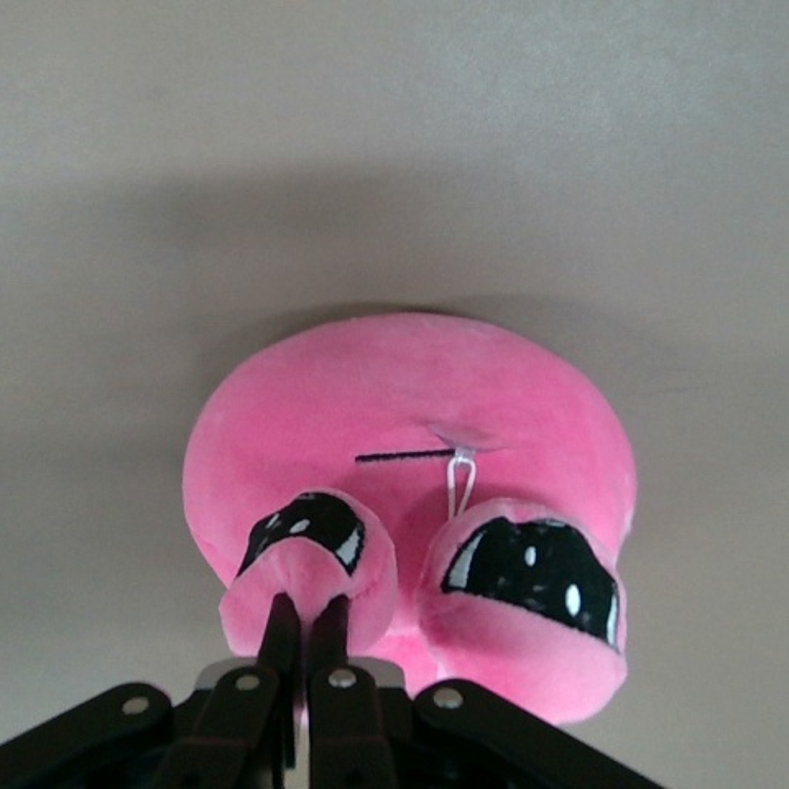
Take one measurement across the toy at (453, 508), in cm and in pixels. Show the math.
Actual size ≈ 16.7 cm
Edges: (188, 452), (621, 544)
Apparent size = √((621 − 188)² + (544 − 452)²) = 443 px
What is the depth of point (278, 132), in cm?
28.3
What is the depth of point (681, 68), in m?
0.257
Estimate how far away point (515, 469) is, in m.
0.213
